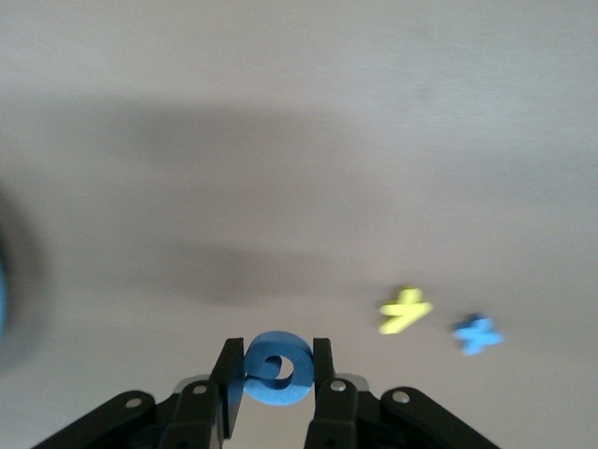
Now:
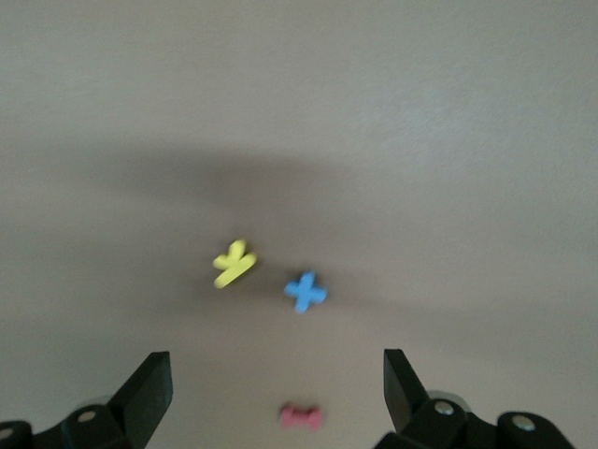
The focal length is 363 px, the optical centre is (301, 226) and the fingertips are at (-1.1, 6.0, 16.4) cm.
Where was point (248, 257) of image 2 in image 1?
[422, 305]
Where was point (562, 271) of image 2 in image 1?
out of view
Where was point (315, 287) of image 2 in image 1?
[489, 329]
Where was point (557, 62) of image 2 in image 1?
out of view
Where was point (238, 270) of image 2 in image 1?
[414, 318]
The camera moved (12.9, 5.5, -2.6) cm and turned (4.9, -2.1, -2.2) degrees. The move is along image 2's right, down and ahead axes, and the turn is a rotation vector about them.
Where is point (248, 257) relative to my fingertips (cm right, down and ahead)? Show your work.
Same point in image 1: (422, 305)
Lens distortion: small
Corrected for the turn = (422, 305) rotated by (-4.9, 2.1, 2.2) degrees = (436, 345)
Disparity in x = 436 - 248 = 188 px
Pixels from centre = 436 - 301 = 135 px
Depth = (focal length * move right - pixels from centre * move ahead) / disparity = (363 * 12.9 - 135 * (-2.6)) / 188 = (4682.7 - (-351)) / 188 = 5033.7 / 188 = 26.8 cm
Right of the camera = (x - centre x) * depth / focal length = (248 - 301) * 26.8 / 363 = -3.9 cm
Down from the camera = (y - centre y) * depth / focal length = (257 - 226) * 26.8 / 363 = 2.3 cm
Offset = (right, down, depth) - fingertips = (-3.9, 2.3, 26.8) - (-1.1, 6.0, 16.4) = (-2.8, -3.7, 10.4) cm
Between the fingers? no
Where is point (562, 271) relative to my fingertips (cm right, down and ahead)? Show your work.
Same point in image 1: out of view, so can't triangulate
Depth: about 25.8 cm
Right of the camera: about 18.9 cm
Down from the camera: about 3.3 cm
Offset = (right, down, depth) - fingertips = (18.9, 3.3, 25.8) - (-1.1, 6.0, 16.4) = (20.0, -2.7, 9.4) cm
Between the fingers? no
